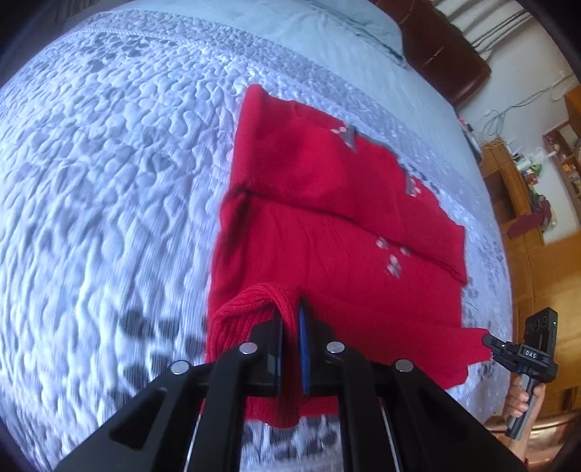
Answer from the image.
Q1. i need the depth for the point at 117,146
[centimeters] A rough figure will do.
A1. 14

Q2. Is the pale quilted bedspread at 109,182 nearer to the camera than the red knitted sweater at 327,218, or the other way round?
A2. pale quilted bedspread

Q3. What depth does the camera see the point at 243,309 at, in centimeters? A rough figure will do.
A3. 12

